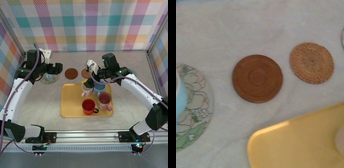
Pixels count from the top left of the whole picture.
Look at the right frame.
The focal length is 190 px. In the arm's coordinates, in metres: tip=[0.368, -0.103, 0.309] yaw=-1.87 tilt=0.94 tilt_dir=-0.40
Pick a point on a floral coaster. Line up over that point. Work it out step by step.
Floral coaster: pixel (198, 108)
Spot straight below the gripper: (242, 162)
Error right in the image: about -0.089 m
Error up in the image: about 0.096 m
Image right, in the arm's axes = (cos(yaw), sin(yaw)) = (cos(-1.87), sin(-1.87)) = (-0.295, -0.956)
Image up, in the arm's axes = (-sin(yaw), cos(yaw)) = (0.956, -0.295)
Move = error right * image right + error up * image up = -0.089 * (-0.295, -0.956) + 0.096 * (0.956, -0.295) = (0.118, 0.057) m
Target = tip + move = (0.368, -0.103) + (0.118, 0.057) = (0.486, -0.046) m
Distance to move = sqrt(0.118^2 + 0.057^2) = 0.131 m
Lined up before the move (within 0.02 m)? 0.131 >= 0.02, so no
